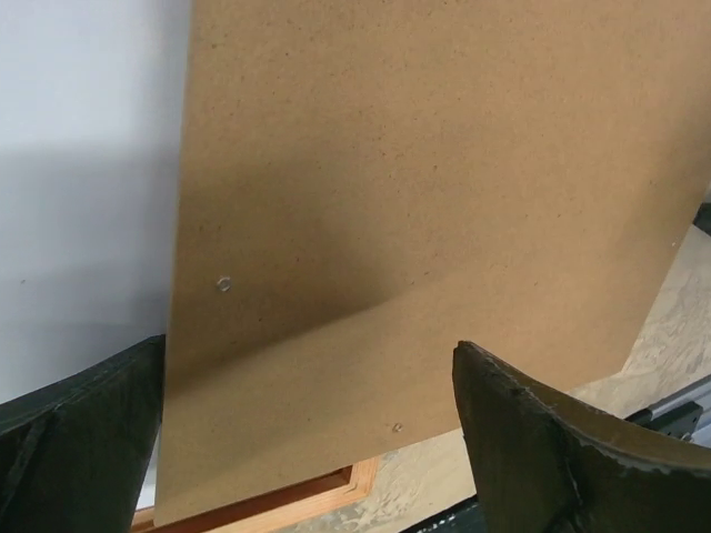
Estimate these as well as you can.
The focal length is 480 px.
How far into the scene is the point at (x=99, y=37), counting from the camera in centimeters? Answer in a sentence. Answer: The image puts the point at (x=99, y=37) at a depth of 11.4 cm.
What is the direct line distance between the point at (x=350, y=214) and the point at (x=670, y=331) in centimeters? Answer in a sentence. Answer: The real-world distance between the point at (x=350, y=214) and the point at (x=670, y=331) is approximately 31.8 cm.
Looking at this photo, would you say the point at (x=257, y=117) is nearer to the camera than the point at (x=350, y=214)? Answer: yes
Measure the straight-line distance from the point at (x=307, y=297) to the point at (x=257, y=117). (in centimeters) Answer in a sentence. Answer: The actual distance between the point at (x=307, y=297) and the point at (x=257, y=117) is close to 5.8 cm.
